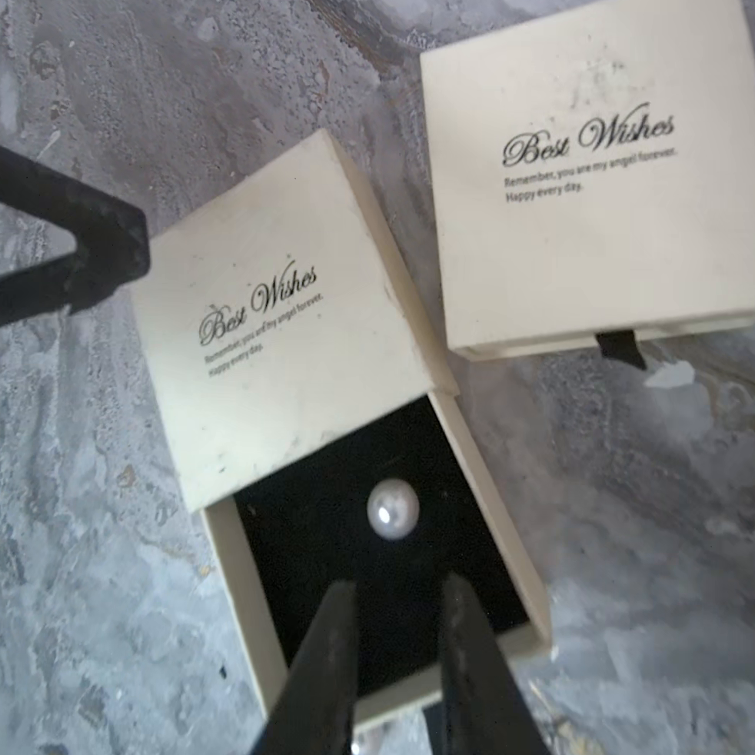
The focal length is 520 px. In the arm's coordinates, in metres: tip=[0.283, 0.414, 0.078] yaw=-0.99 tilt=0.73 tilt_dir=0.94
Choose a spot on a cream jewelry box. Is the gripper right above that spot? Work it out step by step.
Cream jewelry box: at (614, 214)
Going straight down, the gripper lands at: (458, 559)
Gap right in the image ≈ 0.043 m
Gap up in the image ≈ 0.080 m
Image right, in the arm's axes = (cos(yaw), sin(yaw)) = (cos(-0.99), sin(-0.99)) = (0.549, -0.836)
Image up, in the arm's axes = (-sin(yaw), cos(yaw)) = (0.836, 0.549)
Move = gap right × image right + gap up × image up = 0.043 × (0.549, -0.836) + 0.080 × (0.836, 0.549) = (0.090, 0.008) m
Target = tip + move = (0.283, 0.414) + (0.090, 0.008) = (0.373, 0.422) m
Distance to move = √(0.090² + 0.008²) = 0.090 m
Lined up (within 0.02 m)? 0.090 ≥ 0.02, so no
